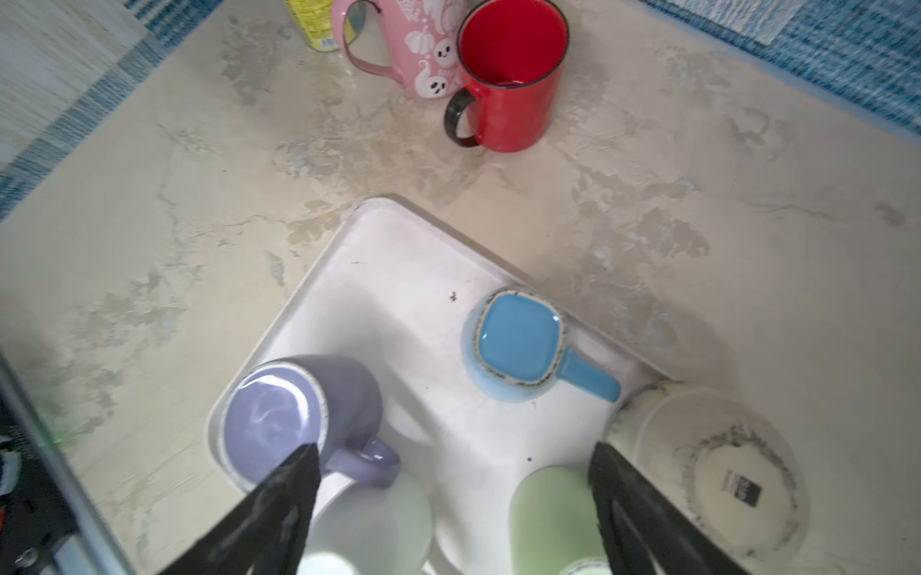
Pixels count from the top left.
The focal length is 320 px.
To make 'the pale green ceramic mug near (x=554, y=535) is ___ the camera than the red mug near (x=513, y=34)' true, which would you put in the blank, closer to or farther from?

closer to

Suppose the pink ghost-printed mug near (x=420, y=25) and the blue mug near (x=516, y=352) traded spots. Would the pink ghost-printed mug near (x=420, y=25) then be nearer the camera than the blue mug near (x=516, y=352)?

yes

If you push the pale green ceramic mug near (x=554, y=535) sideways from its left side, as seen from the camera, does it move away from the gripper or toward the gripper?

away from the gripper

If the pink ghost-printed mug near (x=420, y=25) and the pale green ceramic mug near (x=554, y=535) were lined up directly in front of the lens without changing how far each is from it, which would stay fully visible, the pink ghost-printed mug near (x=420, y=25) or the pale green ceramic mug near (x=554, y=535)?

the pale green ceramic mug

